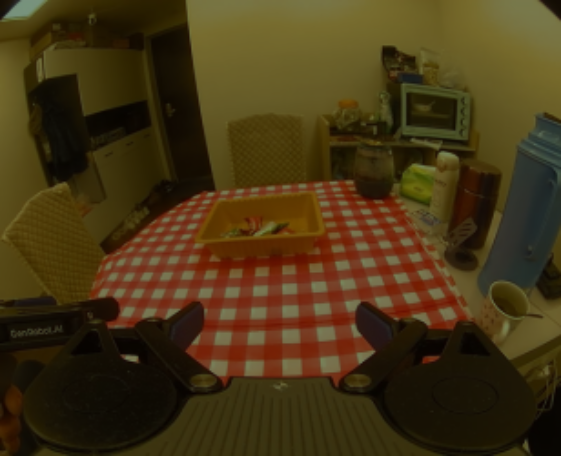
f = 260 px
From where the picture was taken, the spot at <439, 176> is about 1.9 feet away.
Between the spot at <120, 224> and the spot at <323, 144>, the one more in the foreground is the spot at <323, 144>.
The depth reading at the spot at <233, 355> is 1.2 feet.
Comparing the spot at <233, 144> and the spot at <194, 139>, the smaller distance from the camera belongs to the spot at <233, 144>.
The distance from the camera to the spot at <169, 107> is 9.6 feet.
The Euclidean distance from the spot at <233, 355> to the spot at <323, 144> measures 4.2 feet.
